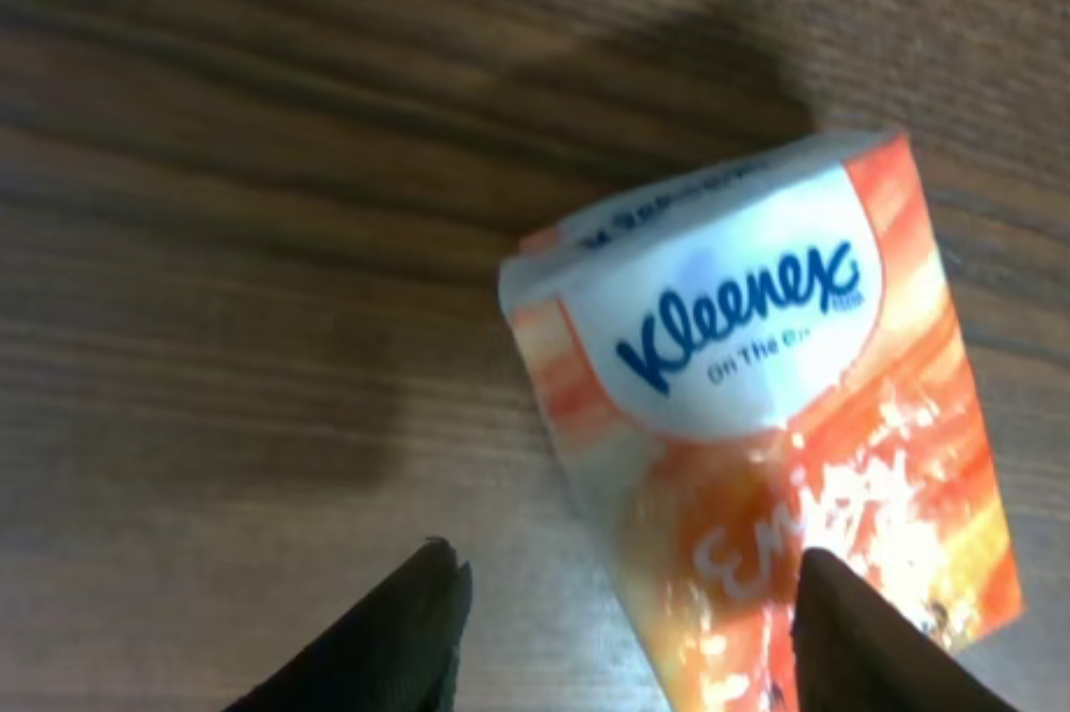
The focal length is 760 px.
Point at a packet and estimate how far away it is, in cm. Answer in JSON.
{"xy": [726, 305], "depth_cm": 8.4}
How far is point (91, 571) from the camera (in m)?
0.103
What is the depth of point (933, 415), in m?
0.096
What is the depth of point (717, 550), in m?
0.092
